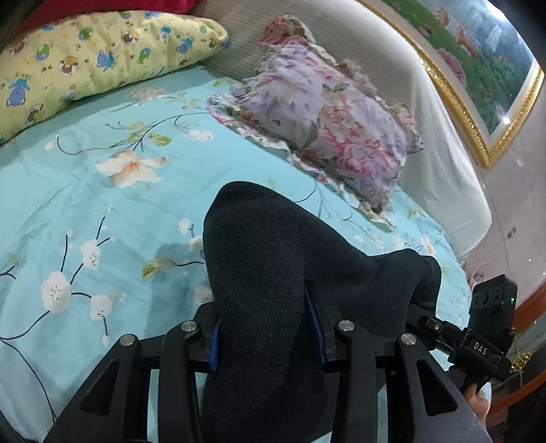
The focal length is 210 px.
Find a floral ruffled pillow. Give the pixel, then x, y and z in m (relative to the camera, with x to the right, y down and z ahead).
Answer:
(327, 115), at (0.097, -0.189, 0.338)

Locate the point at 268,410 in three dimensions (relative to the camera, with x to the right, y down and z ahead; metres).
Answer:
(-0.001, 0.082, 0.066)

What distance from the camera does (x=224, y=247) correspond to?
10.6 centimetres

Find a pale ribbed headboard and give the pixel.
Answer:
[441, 122]

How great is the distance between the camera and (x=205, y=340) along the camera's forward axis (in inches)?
2.73

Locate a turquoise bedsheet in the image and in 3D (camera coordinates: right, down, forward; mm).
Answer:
(98,212), at (-140, -9, 130)

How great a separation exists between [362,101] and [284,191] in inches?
10.19

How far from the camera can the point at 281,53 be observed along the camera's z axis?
31.6 centimetres

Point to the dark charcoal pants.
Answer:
(271,295)

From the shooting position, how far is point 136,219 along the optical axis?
151 mm

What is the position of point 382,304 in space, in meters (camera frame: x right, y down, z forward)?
(0.077, 0.057, 0.126)

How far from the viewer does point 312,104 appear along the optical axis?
1.085 feet

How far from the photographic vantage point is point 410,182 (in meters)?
0.521

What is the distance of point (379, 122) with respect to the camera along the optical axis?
360 mm

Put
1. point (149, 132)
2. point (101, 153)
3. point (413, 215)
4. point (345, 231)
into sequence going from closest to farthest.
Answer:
1. point (101, 153)
2. point (149, 132)
3. point (345, 231)
4. point (413, 215)

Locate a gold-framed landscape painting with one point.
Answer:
(479, 67)

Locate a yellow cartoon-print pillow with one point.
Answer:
(91, 63)

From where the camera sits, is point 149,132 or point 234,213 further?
point 149,132

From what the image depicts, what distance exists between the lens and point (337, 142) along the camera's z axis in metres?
0.354

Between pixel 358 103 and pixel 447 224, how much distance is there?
0.592m

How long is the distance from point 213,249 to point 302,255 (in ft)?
0.163

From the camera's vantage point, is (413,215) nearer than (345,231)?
No
